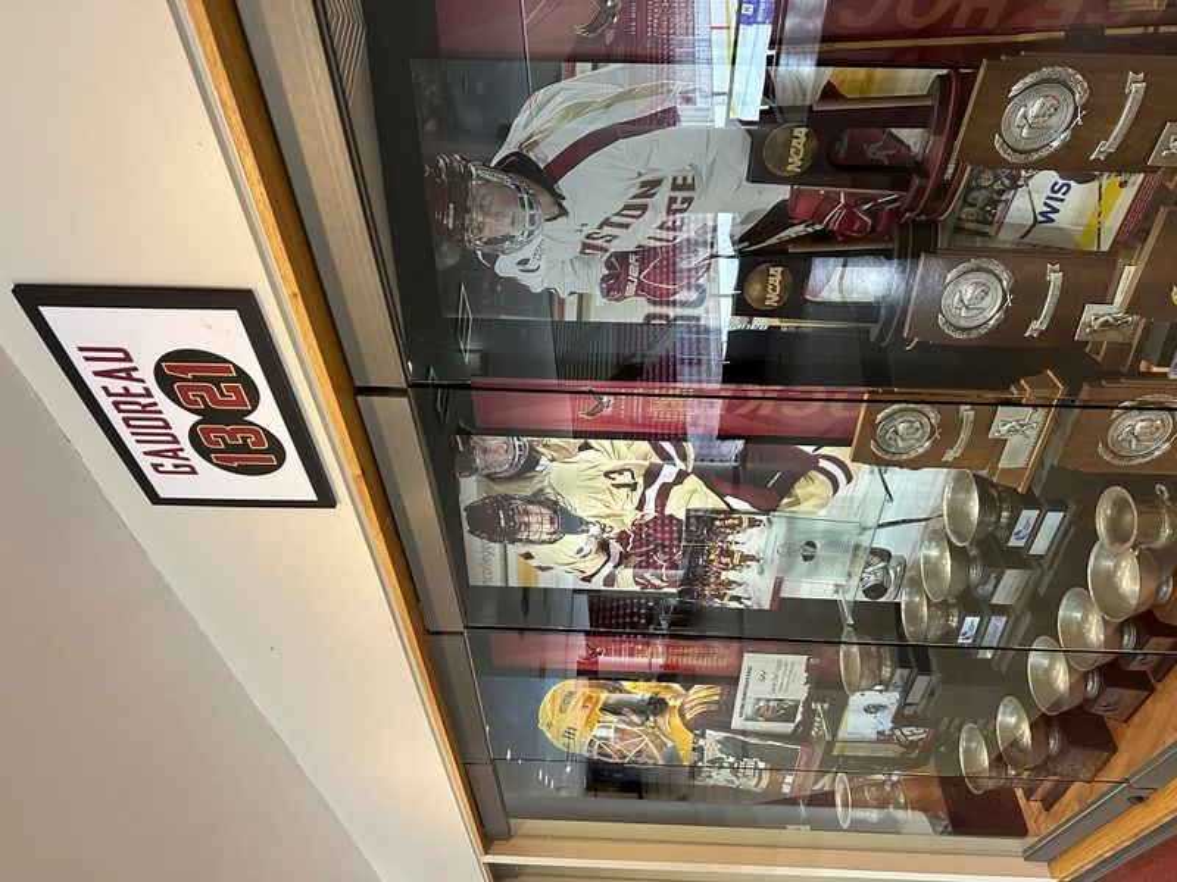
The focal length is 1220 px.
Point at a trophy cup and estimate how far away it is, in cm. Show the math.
Position in the image: (1082, 685)
Opposite edges: (1026, 669), (1143, 700)
Size in pixels = √((1143 − 1026)² + (700 − 669)²) = 121 px
Real size ≈ 27.1 cm
Depth = focal length × real size / size in pixels = 1220 × 27.1 / 121 = 273.2 cm
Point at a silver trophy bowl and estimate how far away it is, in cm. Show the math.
Position in the image: (1054, 678)
Opposite edges: (1035, 641), (1068, 709)
Size in pixels = √((1068 − 1035)² + (709 − 641)²) = 76 px
Real size ≈ 16.9 cm
Depth = focal length × real size / size in pixels = 1220 × 16.9 / 76 = 271.3 cm
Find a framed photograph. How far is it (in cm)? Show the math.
Position in the image: (184, 391)
Opposite edges: (16, 285), (331, 506)
Size in pixels = √((331 − 16)² + (506 − 285)²) = 385 px
Real size ≈ 59.7 cm
Depth = focal length × real size / size in pixels = 1220 × 59.7 / 385 = 189.2 cm
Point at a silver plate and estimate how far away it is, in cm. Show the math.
Position in the image: (1040, 113)
Opposite edges: (1004, 158), (1077, 71)
Size in pixels = √((1077 − 1004)² + (158 − 71)²) = 114 px
Real size ≈ 16.1 cm
Depth = focal length × real size / size in pixels = 1220 × 16.1 / 114 = 172.3 cm
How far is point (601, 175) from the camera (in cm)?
186.4
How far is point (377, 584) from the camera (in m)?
2.243
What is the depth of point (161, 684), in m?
2.382
